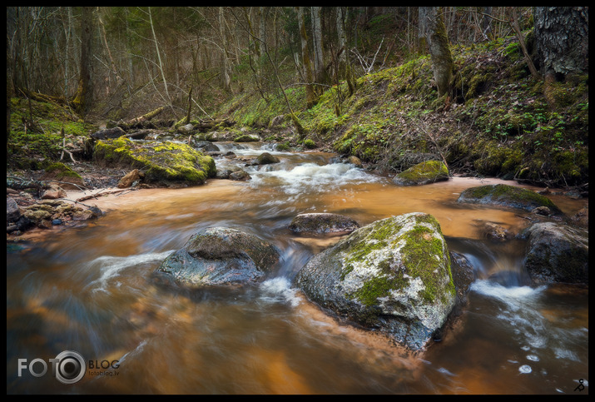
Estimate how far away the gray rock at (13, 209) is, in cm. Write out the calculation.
Edge pixels: (11, 197), (11, 222)
Real size ~ 35.4 cm
Size in the image = 222 - 197 = 25 px
Focal length ~ 280 px
Depth = focal length * real size / size in the image = 280 * 35.4 / 25 = 396.5 cm
